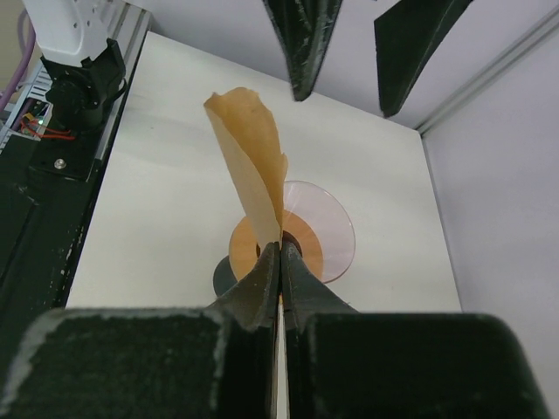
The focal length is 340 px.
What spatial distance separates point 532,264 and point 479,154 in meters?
0.279

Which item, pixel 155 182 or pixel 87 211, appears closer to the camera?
pixel 87 211

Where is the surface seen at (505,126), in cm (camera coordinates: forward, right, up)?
(72.6, 49.4, 17.5)

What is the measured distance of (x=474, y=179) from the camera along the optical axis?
0.768m

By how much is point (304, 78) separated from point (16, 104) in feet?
1.671

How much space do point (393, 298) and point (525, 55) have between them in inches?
23.59

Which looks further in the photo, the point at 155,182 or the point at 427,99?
the point at 427,99

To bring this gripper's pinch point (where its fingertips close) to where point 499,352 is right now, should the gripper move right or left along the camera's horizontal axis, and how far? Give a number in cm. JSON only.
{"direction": "right", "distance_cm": 2.1}

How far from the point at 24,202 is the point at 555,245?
2.747ft

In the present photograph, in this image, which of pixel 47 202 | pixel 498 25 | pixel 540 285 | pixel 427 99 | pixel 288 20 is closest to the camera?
pixel 288 20

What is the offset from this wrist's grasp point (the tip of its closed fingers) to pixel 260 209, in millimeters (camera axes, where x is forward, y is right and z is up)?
(1, -7, 16)

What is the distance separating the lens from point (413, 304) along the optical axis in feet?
2.112

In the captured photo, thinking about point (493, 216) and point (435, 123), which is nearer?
point (493, 216)

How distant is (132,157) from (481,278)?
2.343 ft

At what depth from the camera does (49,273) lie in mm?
419

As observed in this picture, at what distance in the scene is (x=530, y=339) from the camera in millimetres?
581

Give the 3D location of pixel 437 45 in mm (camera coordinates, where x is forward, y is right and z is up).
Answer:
(218, 103, 105)

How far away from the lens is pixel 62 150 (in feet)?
1.597

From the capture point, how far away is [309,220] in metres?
0.423

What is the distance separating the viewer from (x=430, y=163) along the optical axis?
90.2 cm

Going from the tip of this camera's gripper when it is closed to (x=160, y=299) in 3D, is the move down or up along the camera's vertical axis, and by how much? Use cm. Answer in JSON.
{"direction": "down", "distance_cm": 11.1}

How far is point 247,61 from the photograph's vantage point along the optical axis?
78.9 cm

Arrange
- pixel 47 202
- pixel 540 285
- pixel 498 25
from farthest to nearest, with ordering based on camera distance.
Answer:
pixel 498 25
pixel 540 285
pixel 47 202

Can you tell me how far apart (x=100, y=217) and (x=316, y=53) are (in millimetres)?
414

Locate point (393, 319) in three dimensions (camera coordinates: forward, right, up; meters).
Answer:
(0.033, 0.011, -0.011)

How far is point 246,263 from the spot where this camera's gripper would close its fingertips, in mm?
238

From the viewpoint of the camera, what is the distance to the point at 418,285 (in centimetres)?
67.1
